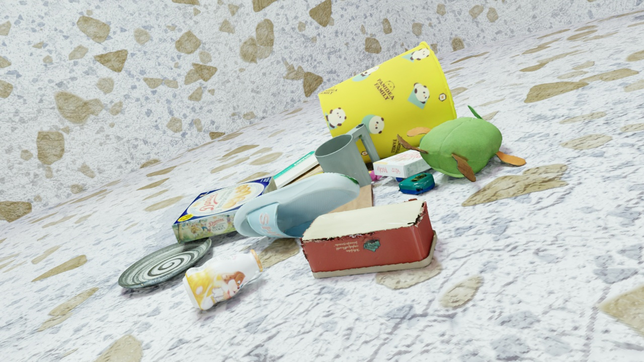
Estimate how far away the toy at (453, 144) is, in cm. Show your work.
Opposite edges: (397, 136), (525, 163)
Real size ≈ 23.4 cm
Apparent size = sqrt((525 - 397)^2 + (163 - 136)^2) = 131 px
Focal length ≈ 460 px
Distance from the camera = focal length * real size / apparent size = 460 * 23.4 / 131 = 82.2 cm
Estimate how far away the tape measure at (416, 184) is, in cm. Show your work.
Opposite edges: (399, 190), (433, 178)
Real size ≈ 6.4 cm
Apparent size = sqrt((433 - 399)^2 + (190 - 178)^2) = 36 px
Distance from the camera = focal length * real size / apparent size = 460 * 6.4 / 36 = 81.8 cm
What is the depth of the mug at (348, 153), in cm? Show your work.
Opposite edges: (324, 172), (374, 146)
Real size ≈ 11.3 cm
Apparent size = sqrt((374 - 324)^2 + (172 - 146)^2) = 56 px
Distance from the camera = focal length * real size / apparent size = 460 * 11.3 / 56 = 92.8 cm
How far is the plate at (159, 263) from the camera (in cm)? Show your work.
Opposite edges: (120, 286), (211, 240)
Real size ≈ 18.9 cm
Apparent size = sqrt((211 - 120)^2 + (286 - 240)^2) = 102 px
Distance from the camera = focal length * real size / apparent size = 460 * 18.9 / 102 = 85.2 cm
